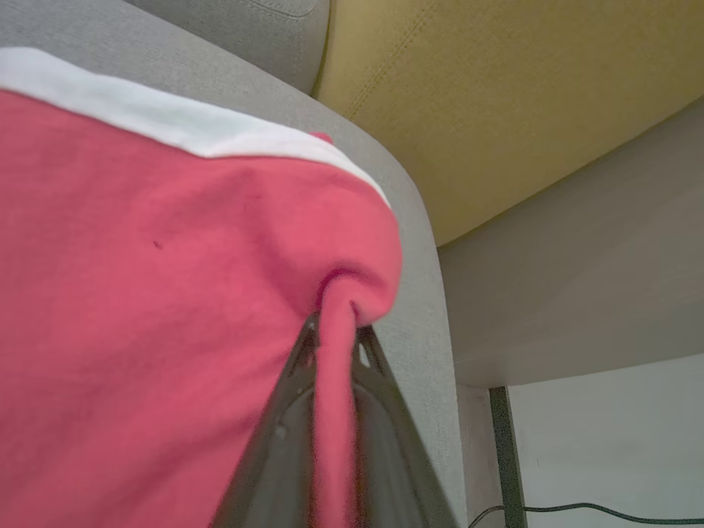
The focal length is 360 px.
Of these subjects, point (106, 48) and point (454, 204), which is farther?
point (454, 204)

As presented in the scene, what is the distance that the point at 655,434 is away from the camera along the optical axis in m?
0.548

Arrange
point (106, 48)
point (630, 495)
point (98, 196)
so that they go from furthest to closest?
point (630, 495), point (106, 48), point (98, 196)

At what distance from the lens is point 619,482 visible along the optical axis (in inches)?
21.90

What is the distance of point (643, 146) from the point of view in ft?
1.423

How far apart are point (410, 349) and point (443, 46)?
0.267 meters

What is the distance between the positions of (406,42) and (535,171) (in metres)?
0.220

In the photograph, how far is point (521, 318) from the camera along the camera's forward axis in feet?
1.657

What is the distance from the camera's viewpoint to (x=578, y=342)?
0.465 meters

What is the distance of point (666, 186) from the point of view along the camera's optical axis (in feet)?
1.333

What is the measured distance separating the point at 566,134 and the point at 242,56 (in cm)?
34.4

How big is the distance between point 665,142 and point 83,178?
1.771ft

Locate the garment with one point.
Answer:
(82,293)

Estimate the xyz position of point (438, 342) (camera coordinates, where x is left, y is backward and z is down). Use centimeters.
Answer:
(-6.4, -27.0, 5.9)

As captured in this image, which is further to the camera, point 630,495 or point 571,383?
point 571,383

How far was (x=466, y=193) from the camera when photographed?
1.582 feet

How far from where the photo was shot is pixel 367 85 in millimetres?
384

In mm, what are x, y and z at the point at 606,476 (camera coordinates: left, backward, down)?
(-416, -572, 345)
